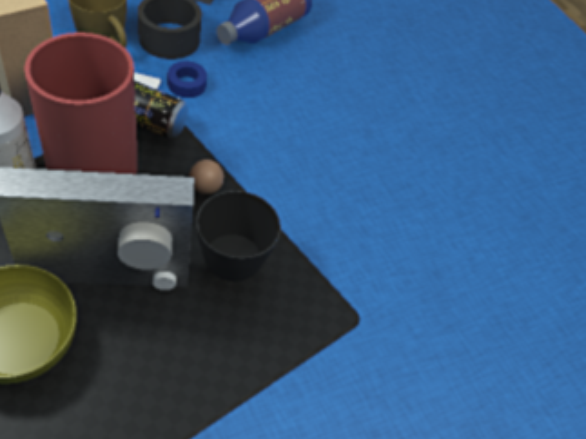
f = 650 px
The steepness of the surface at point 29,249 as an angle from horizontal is 90°.
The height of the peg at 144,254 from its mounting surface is 2 cm.
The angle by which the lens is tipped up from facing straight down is 39°.
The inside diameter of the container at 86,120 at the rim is 11 cm.
